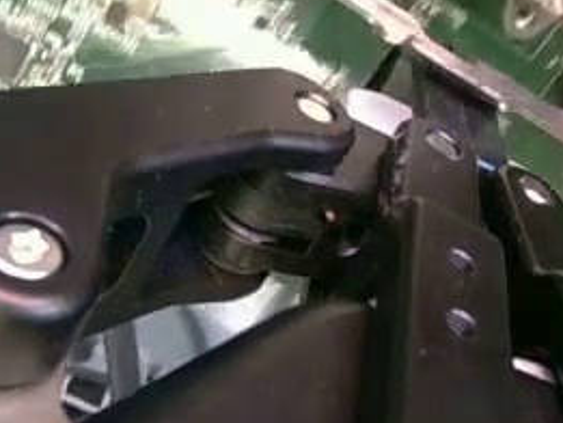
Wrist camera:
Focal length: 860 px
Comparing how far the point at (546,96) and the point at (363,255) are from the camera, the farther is the point at (546,96).
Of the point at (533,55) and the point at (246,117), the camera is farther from the point at (533,55).
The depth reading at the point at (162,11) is 20.3 centimeters.
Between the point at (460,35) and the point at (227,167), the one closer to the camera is the point at (227,167).
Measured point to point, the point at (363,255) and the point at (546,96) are 11.4 centimeters apart.
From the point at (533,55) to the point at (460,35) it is 1.9 centimeters.
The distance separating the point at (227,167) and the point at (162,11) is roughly 10.9 centimeters.
